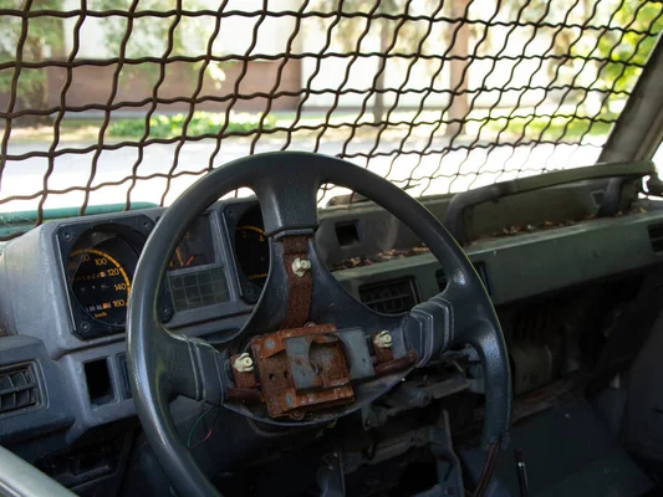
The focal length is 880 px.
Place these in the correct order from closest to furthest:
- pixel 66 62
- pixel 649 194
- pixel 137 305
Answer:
pixel 137 305
pixel 66 62
pixel 649 194

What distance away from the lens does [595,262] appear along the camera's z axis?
3.12m

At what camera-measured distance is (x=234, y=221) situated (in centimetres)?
224

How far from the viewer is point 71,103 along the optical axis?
93.5 inches

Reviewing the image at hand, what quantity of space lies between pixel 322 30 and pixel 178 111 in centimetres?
55

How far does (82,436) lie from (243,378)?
0.49 m

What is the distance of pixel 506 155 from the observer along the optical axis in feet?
12.0

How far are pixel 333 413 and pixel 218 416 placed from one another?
1.25 ft

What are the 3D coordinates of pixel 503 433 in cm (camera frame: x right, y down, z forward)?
(37, 40, 192)

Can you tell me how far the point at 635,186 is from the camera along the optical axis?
3.62 meters

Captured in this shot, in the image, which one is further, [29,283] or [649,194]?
[649,194]

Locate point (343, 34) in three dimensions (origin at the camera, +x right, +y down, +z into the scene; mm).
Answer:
(47, -816, 3366)

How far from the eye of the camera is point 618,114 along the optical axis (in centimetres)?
377

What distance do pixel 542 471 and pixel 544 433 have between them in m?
0.18

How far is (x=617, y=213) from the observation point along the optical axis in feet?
11.5

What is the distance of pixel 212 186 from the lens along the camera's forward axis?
5.46 ft

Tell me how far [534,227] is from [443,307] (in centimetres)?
159

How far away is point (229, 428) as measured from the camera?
2056 mm

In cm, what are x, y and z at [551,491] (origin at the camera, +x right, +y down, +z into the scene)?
(80, 88, 322)

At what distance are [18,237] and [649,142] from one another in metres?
2.68

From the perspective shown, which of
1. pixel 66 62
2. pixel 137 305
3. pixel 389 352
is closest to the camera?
pixel 137 305

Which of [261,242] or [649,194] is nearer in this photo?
[261,242]

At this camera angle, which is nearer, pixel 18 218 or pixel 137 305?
pixel 137 305
